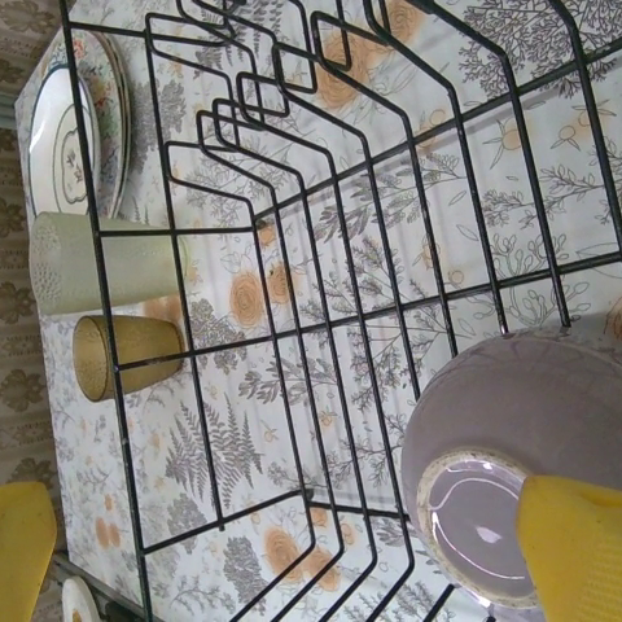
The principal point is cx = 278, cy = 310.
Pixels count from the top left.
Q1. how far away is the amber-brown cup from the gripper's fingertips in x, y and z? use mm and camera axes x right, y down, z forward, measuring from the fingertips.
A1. [-115, -13, 332]

